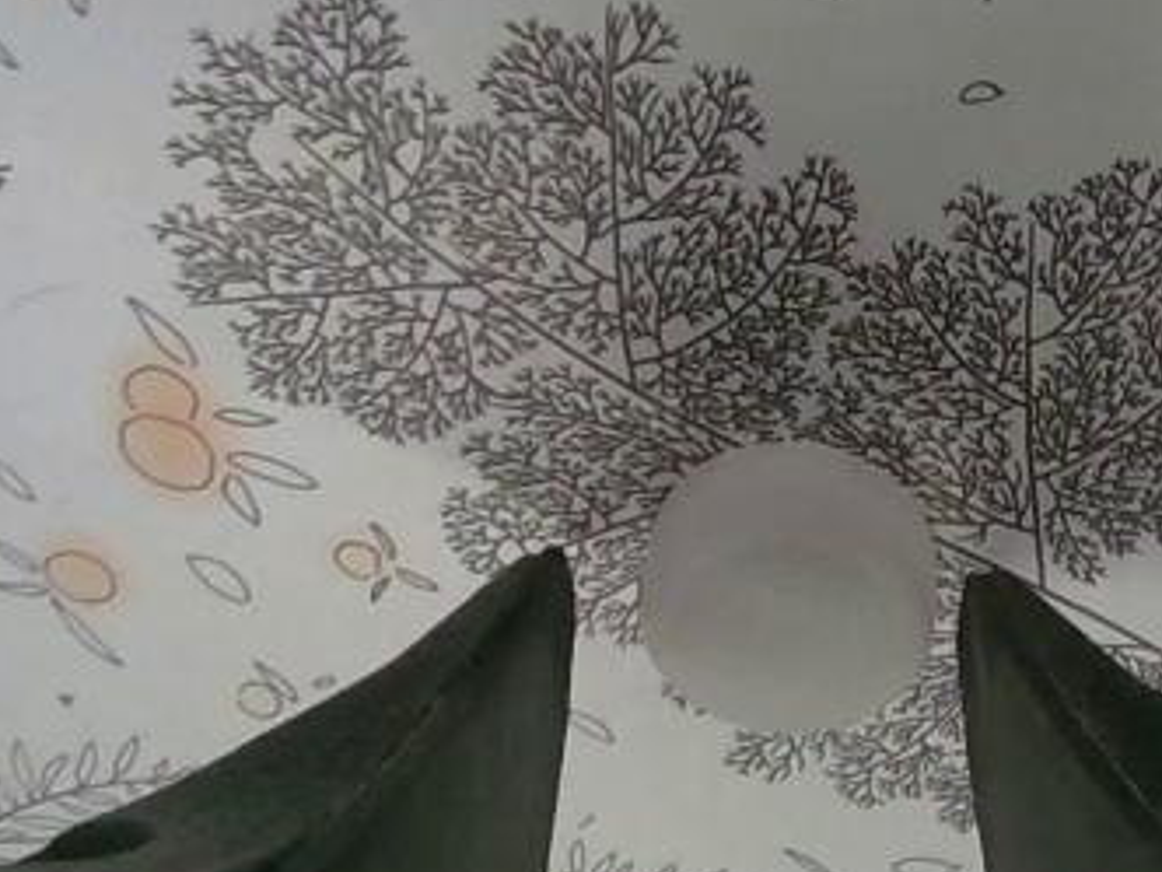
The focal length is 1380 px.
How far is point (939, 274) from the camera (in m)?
0.14
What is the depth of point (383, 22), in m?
0.13
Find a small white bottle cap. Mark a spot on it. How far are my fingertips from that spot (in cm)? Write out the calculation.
Where the fingertips would meet: pixel (764, 592), depth ≈ 14.9 cm
Small white bottle cap: pixel (792, 558), depth ≈ 14.3 cm
Ahead = object depth − fingertip depth = 14.3 − 14.9 = -0.6 cm
Right of the fingertips ≈ 0.3 cm
Down from the fingertips ≈ -0.4 cm
Distance = √(ahead² + right² + down²) = √((-0.6)² + 0.3² + (-0.4)²) = 0.8 cm
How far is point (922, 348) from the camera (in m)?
0.14
